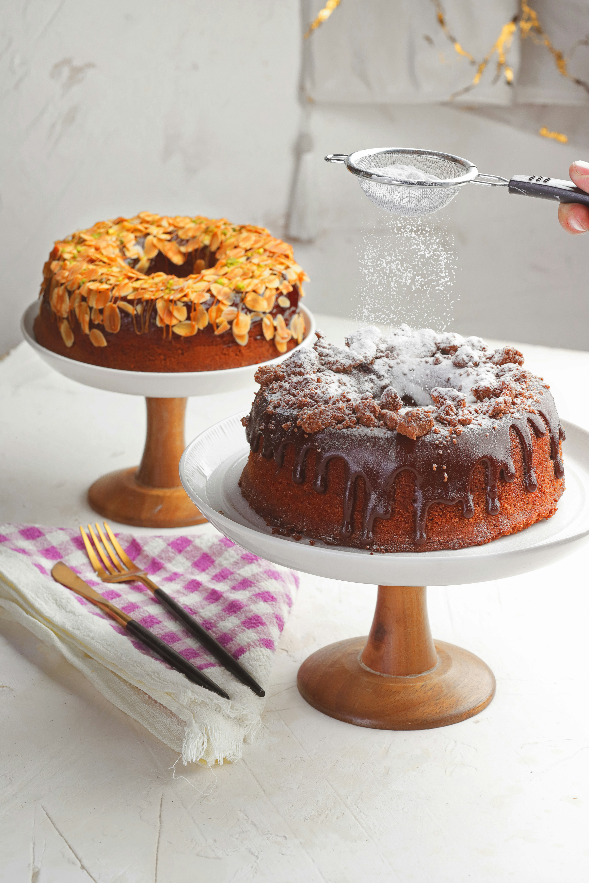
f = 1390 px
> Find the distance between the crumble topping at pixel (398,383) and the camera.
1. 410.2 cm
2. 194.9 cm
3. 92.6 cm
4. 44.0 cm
3.
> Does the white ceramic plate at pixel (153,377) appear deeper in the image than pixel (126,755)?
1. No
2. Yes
2.
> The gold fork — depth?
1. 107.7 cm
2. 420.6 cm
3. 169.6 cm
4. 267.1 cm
1.
